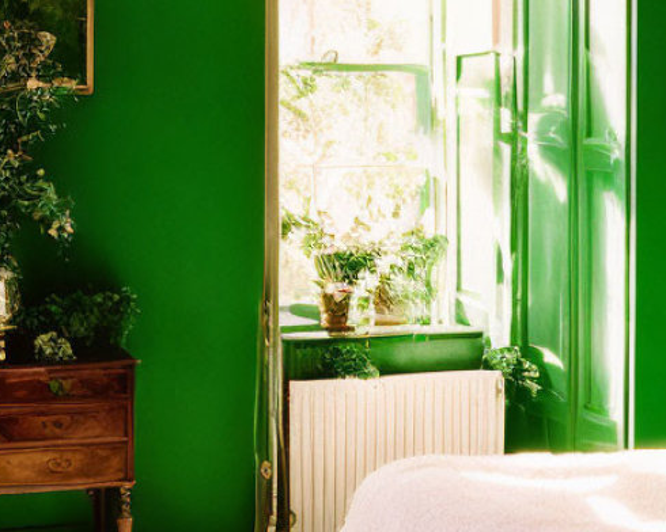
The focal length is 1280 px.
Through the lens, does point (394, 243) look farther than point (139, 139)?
Yes

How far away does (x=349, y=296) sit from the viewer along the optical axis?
16.3 ft

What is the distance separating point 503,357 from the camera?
5058 millimetres

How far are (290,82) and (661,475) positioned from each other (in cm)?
253

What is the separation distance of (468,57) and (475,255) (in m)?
0.80

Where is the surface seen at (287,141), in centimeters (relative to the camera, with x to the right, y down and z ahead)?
(-18, -50, 521)

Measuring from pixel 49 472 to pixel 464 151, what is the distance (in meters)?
2.29

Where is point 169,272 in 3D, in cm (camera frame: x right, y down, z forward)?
(-57, 2, 448)

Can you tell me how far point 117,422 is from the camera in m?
3.95

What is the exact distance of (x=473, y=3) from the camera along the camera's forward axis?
5292 mm

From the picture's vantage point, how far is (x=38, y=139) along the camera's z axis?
4.23 metres

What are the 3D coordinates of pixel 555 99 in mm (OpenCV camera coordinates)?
(844, -630, 4944)

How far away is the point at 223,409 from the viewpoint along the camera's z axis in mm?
4553

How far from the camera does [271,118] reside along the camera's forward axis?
14.9 ft

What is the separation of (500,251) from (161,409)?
1557mm

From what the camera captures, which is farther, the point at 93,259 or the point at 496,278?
the point at 496,278

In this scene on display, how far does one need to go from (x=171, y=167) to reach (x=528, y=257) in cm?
150

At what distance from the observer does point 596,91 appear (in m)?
4.79

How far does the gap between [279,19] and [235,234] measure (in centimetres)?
80

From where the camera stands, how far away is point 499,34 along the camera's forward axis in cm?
521

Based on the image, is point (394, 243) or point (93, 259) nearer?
point (93, 259)
